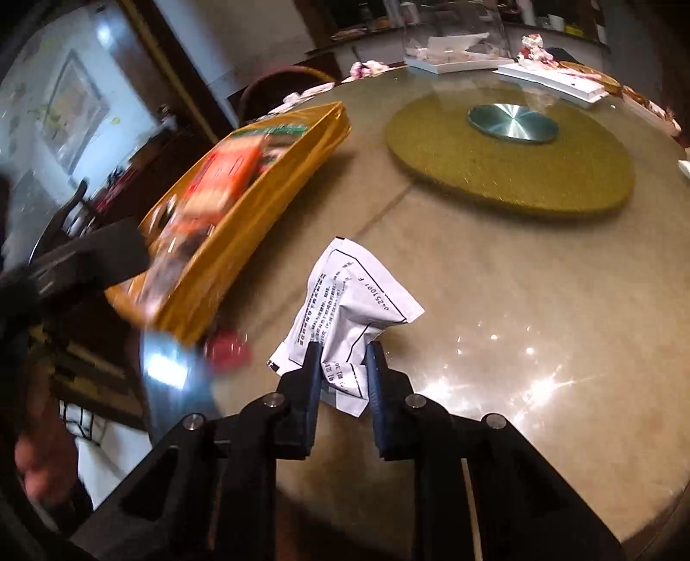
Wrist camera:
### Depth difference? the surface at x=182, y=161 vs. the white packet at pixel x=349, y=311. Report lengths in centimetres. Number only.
93.3

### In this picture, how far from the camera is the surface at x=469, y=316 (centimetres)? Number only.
15.7

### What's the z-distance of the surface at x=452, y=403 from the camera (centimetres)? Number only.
13.3

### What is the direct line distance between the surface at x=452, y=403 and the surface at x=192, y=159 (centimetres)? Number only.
146.8

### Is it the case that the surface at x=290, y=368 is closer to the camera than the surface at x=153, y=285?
yes

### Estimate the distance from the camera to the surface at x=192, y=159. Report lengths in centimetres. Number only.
110.2

